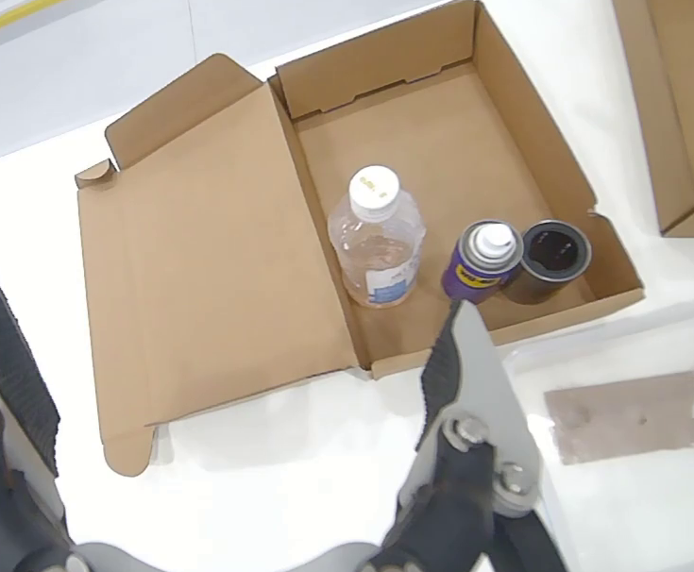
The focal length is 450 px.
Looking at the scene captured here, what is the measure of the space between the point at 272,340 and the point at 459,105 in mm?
321

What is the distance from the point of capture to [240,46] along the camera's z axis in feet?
5.221

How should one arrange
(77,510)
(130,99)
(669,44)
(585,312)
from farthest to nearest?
(130,99)
(669,44)
(77,510)
(585,312)

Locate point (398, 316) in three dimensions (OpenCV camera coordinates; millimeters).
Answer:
(47, 29, 448)

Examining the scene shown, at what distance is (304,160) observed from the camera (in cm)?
49.2

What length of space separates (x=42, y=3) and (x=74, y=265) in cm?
213.9

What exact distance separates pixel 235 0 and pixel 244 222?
5.398 feet

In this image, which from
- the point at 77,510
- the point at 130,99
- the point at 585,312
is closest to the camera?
the point at 585,312

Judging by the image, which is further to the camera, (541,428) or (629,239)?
(629,239)

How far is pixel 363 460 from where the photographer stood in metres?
0.416

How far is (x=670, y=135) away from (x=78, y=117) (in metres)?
1.793

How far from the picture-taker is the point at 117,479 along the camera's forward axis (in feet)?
1.366

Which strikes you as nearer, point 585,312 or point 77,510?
point 585,312

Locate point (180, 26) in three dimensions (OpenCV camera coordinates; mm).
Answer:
(-633, -1019, 1657)

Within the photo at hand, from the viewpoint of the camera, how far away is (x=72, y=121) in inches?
61.34

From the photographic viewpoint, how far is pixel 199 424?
16.92 inches

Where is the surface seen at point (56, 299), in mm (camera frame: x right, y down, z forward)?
(-339, 16, 474)

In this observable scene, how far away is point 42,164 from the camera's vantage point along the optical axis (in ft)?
1.739

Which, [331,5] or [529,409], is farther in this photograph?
[331,5]

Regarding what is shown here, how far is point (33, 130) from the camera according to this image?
1561 mm

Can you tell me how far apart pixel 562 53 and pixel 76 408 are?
64.1 centimetres

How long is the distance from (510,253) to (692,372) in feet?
0.662

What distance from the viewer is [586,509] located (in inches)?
15.58
